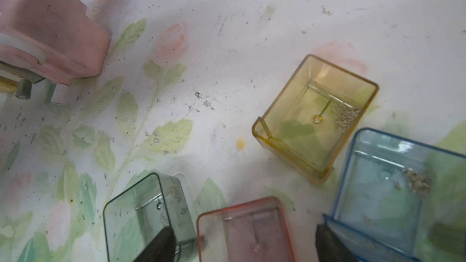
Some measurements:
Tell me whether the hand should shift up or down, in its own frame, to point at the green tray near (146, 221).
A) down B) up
A
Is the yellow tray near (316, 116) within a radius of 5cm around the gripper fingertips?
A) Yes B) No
B
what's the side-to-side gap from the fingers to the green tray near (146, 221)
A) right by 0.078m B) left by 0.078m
B
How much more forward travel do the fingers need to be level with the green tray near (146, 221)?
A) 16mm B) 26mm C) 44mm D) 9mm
C
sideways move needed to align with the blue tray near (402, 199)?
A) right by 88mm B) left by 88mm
A
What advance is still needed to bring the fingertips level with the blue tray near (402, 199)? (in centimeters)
2.0cm
